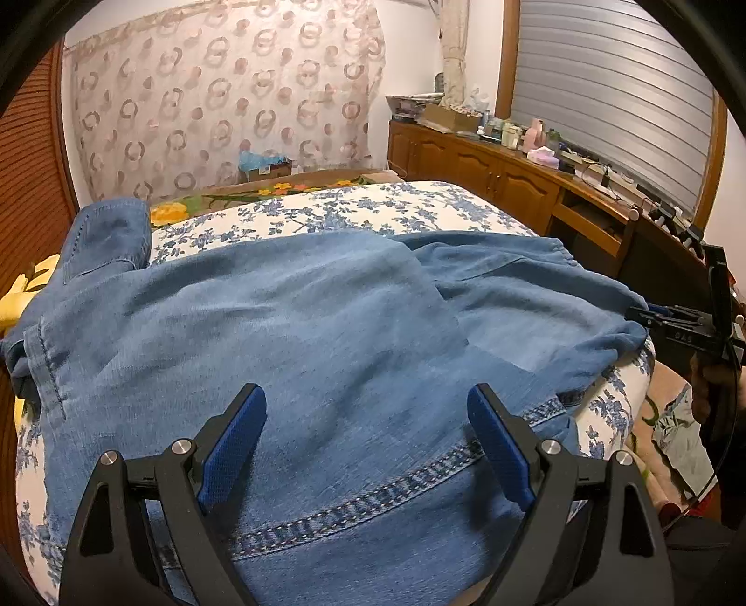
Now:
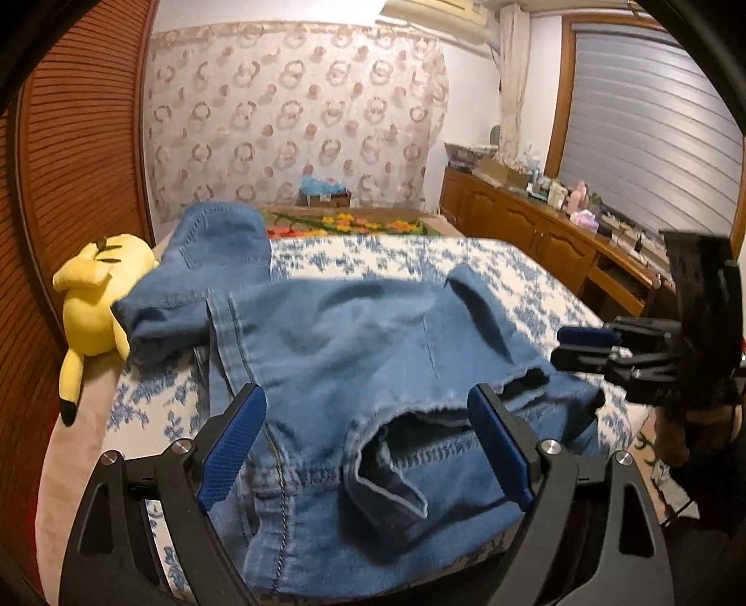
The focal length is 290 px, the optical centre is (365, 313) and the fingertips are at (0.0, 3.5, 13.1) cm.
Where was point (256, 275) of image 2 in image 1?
[107, 277]
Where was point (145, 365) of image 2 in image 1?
[35, 404]
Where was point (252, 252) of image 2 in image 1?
[117, 251]
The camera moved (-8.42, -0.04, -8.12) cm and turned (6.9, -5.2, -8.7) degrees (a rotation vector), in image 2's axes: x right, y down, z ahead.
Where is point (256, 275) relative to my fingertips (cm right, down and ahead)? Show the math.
In image 1: (107, 277)
Lens distortion: too large to triangulate
Depth ~ 26.8 cm
Right of the camera ~ -10.7 cm
Down from the camera ~ -3.7 cm
From the fingertips = (right, down, depth) - fingertips = (-10.7, -3.7, 26.8) - (0.0, 3.5, 13.1) = (-10.7, -7.2, 13.7) cm
Between the fingers? no
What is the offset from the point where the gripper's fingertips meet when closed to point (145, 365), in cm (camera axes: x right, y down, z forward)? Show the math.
In image 1: (35, 404)
Lens distortion: too large to triangulate
Depth ~ 21.1 cm
Right of the camera ~ -20.7 cm
Down from the camera ~ 4.9 cm
From the fingertips = (right, down, depth) - fingertips = (-20.7, 4.9, 21.1) - (0.0, 3.5, 13.1) = (-20.7, 1.4, 8.0) cm
Between the fingers? no
